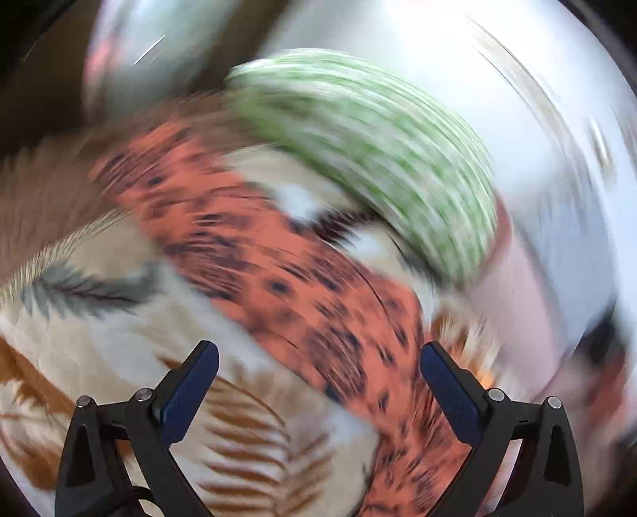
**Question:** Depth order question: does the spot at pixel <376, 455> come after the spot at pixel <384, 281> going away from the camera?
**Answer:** no

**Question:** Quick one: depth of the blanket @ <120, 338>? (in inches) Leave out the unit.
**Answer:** 4.5

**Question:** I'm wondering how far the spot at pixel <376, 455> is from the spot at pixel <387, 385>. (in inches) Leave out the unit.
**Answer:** 3.0

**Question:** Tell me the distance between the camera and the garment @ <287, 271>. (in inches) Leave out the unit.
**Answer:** 8.7

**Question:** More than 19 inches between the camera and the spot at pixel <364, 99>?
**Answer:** no

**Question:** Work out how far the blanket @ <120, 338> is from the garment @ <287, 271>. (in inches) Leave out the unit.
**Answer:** 6.0

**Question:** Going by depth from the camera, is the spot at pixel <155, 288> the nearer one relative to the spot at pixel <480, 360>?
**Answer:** yes

